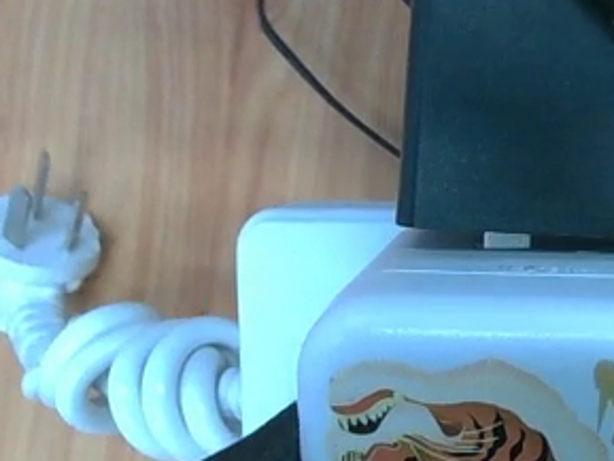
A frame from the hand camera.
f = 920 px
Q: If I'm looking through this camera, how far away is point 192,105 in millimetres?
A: 275
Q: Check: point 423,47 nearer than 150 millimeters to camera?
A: yep
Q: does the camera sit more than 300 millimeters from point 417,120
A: nope
